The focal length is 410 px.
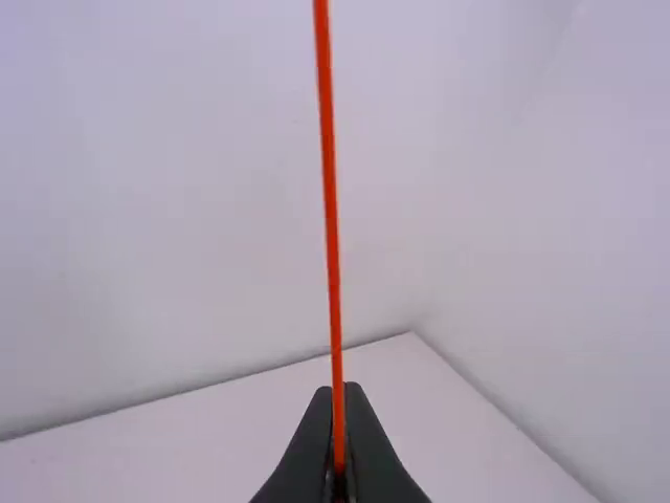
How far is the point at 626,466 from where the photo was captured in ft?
2.104

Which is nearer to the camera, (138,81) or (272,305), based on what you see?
(138,81)

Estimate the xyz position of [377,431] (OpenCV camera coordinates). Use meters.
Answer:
(0.007, 0.030, 0.070)

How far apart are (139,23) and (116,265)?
22.7 cm

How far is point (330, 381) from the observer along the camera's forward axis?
0.684 m

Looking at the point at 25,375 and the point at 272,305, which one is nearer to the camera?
the point at 25,375

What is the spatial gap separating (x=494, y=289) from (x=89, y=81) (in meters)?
0.713

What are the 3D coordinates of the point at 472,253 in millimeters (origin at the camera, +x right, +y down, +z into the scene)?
(271, -7, 817)

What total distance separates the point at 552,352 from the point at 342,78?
580 millimetres

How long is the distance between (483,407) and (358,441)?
80.2 centimetres

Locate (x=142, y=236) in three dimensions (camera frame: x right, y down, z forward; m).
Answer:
(-0.198, -0.021, 0.419)

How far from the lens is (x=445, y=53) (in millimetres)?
553

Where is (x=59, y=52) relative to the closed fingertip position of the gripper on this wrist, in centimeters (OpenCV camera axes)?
(-20.6, -18.5, 20.6)

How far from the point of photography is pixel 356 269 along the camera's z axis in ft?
2.257

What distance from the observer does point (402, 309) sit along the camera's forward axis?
86.2 cm

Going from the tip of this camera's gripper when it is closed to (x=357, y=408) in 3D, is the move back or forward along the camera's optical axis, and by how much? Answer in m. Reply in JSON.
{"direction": "back", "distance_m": 0.017}

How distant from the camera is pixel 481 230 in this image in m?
0.802

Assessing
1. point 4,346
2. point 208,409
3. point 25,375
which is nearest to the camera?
point 4,346

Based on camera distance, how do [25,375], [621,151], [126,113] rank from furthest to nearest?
[621,151]
[25,375]
[126,113]

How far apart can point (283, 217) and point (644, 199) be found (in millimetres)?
538

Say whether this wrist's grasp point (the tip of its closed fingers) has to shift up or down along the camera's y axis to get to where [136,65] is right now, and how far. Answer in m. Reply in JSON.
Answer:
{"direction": "up", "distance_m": 0.192}

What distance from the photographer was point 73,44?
0.303 m

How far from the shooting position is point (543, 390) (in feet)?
2.389

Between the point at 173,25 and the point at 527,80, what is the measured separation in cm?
60.7

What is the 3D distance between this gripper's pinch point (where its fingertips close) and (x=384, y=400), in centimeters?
63.6

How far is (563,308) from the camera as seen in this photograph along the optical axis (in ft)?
2.292
